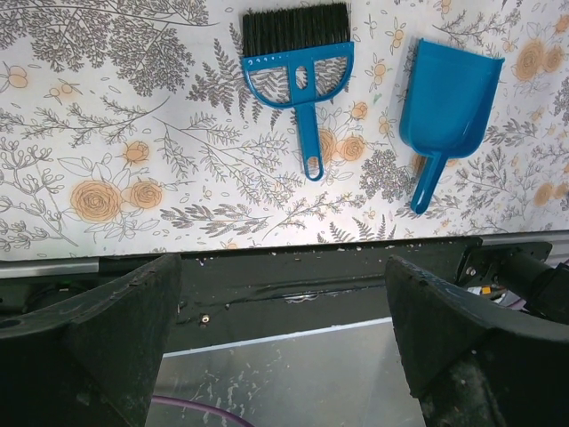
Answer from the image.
Prompt: Do you know how far the fingertips are from the blue brush located at <297, 37>?
A) 9.2 in
B) 4.4 in
C) 6.3 in
D) 13.3 in
Response: A) 9.2 in

Prompt: Left or right: where is the blue dustpan located at <453, 84> relative to the jaws?
A) right
B) left
Response: A) right

Prompt: Tool tip moves 30 in along its heading. Still short of the blue dustpan located at <453, 84> afterwards?
A) No
B) Yes
Response: A) No

